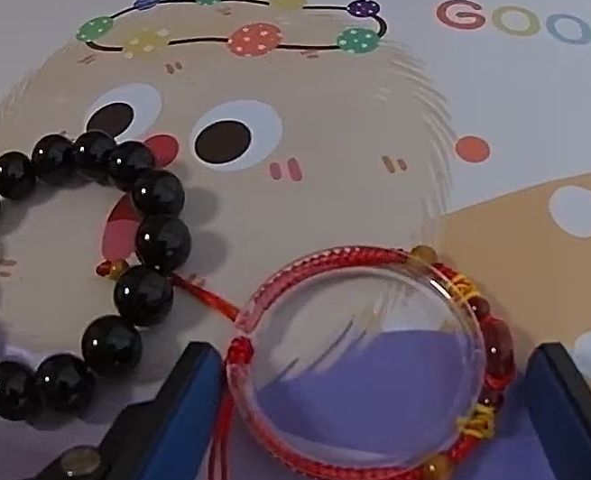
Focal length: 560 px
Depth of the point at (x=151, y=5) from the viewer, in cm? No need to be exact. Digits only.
22
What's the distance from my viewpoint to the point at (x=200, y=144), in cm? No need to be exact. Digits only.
17
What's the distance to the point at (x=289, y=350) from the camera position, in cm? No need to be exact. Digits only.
13
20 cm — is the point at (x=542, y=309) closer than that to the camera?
yes
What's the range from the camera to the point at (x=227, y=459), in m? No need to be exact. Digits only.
0.12
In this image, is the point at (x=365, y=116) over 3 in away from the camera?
yes
